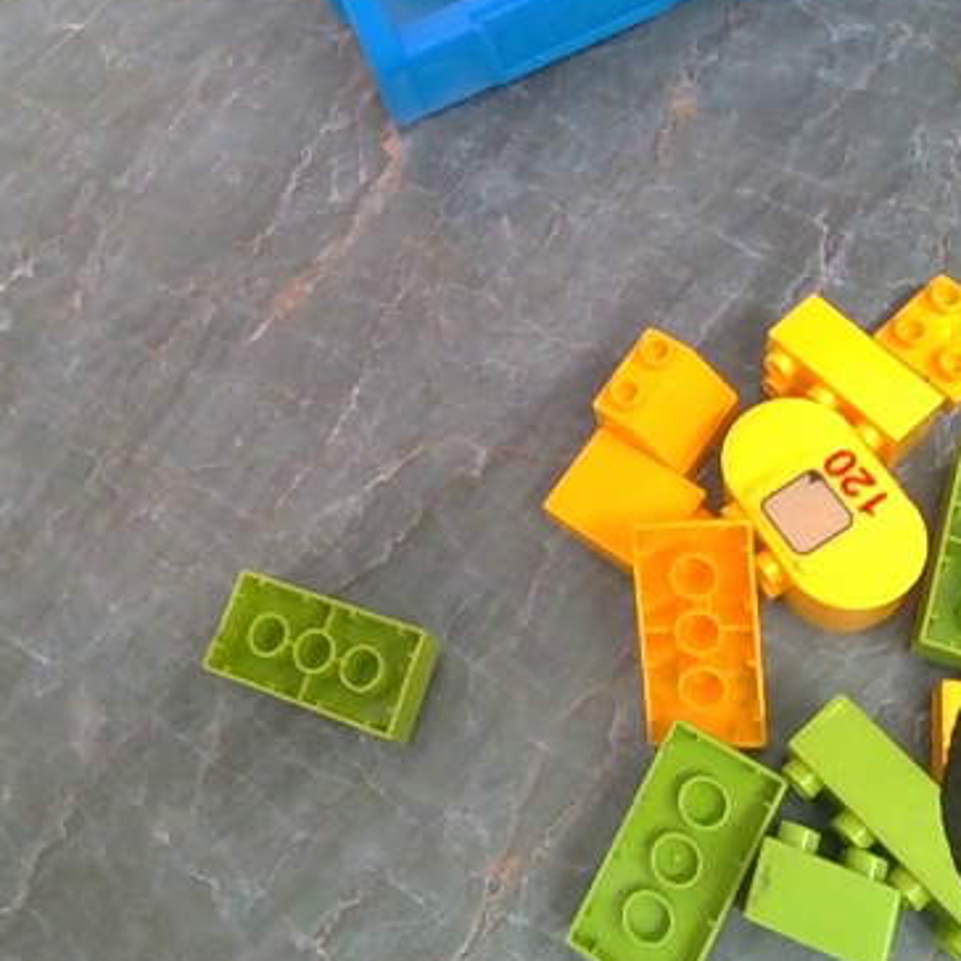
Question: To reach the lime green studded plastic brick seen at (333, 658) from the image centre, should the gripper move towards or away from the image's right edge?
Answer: Away from

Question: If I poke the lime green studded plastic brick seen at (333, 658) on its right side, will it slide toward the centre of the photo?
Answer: No

